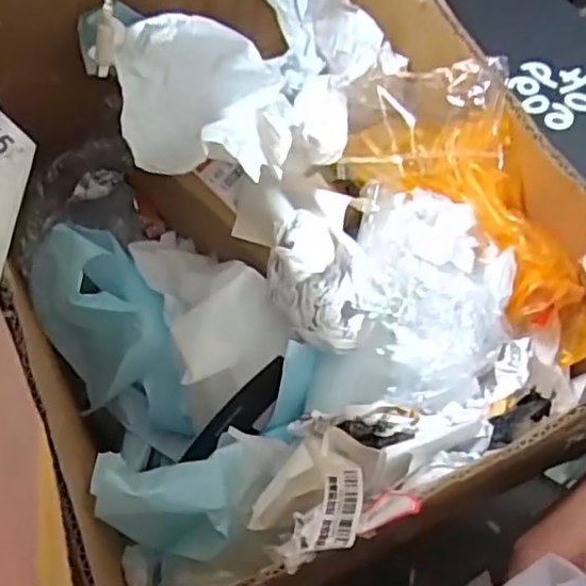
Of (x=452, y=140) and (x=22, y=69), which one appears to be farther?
(x=22, y=69)

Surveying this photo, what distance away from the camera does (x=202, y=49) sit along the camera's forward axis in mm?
472

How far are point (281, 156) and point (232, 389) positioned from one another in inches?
5.71

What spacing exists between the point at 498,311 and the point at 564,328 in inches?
3.44

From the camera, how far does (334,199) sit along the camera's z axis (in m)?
0.469

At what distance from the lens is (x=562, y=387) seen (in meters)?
0.459

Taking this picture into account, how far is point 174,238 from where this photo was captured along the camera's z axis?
1.806ft

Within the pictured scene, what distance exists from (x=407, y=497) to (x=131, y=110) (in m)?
0.269

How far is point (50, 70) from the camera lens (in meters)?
0.523

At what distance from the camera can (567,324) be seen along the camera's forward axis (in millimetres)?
458

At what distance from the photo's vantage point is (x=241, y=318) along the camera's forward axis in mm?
442

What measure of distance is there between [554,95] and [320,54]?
221 mm

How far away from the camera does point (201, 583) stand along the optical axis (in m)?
0.359

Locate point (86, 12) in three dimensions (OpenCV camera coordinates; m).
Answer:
(-0.151, -0.195, 0.503)

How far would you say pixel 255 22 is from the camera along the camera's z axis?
544 mm

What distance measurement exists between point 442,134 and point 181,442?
27.3 cm

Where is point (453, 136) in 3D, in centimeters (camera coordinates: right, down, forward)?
(9.3, -9.0, 44.6)

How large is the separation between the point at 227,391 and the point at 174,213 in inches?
7.39

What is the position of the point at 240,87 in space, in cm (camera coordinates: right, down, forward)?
(-4.3, -14.3, 51.6)

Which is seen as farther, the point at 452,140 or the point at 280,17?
the point at 280,17
